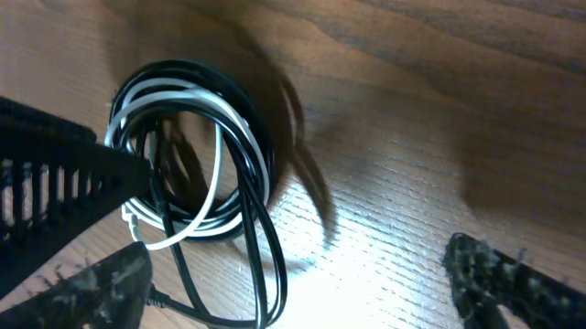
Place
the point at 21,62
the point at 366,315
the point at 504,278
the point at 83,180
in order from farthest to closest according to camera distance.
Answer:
the point at 21,62 → the point at 366,315 → the point at 83,180 → the point at 504,278

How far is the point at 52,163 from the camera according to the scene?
3.55 inches

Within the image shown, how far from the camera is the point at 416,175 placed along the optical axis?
0.12 metres

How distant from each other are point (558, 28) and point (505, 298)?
0.285 ft

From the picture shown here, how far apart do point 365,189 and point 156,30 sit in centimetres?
14.4

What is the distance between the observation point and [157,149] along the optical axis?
0.573 ft

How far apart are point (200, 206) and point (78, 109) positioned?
123 millimetres

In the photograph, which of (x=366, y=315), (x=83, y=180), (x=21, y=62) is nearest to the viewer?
(x=83, y=180)

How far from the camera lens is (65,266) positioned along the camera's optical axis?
0.24 metres

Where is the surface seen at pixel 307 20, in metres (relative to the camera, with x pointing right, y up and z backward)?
(0.007, 0.062, -0.129)

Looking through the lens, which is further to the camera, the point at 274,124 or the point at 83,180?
the point at 274,124

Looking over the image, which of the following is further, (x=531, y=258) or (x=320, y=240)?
(x=320, y=240)

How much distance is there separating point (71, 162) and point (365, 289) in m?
0.12

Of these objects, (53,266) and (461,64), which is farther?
(53,266)

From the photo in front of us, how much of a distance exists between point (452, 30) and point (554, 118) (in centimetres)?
4.5

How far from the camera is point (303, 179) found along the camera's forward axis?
139 millimetres

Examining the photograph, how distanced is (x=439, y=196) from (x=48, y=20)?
0.27 m

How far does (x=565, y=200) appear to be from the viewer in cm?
9.9

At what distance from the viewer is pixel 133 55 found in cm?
17.7

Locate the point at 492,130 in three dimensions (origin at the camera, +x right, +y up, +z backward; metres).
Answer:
(0.072, 0.012, -0.105)

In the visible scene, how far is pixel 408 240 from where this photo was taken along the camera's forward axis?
0.403ft

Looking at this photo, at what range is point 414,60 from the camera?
0.11 metres

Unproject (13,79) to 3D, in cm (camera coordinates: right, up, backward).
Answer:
(-22.4, 6.8, -23.8)
